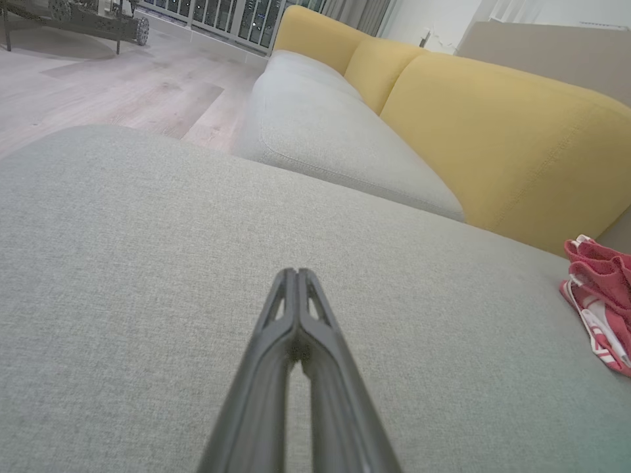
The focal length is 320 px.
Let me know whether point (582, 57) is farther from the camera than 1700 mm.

No

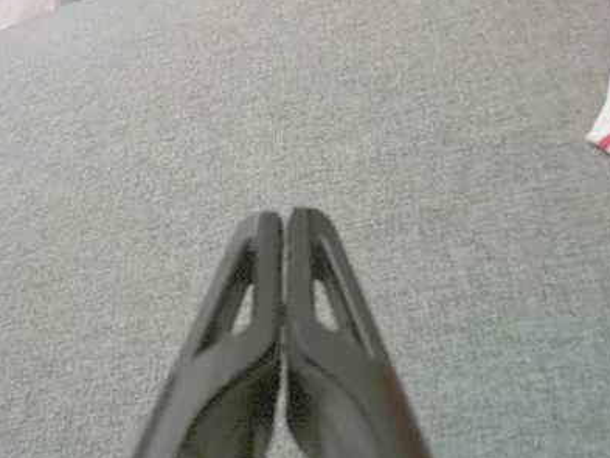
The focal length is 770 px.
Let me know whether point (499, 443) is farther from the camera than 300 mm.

No

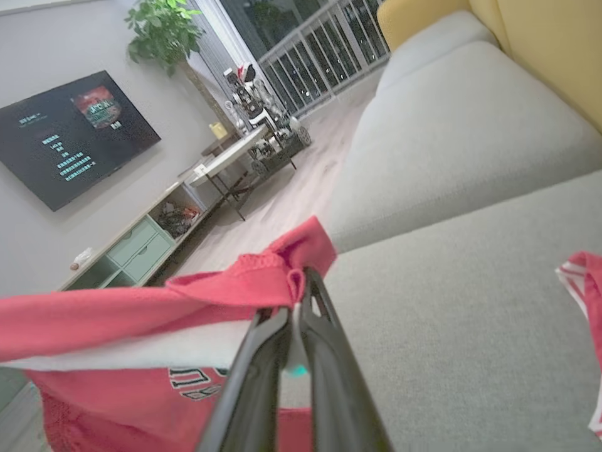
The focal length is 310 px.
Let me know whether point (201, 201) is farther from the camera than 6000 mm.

No

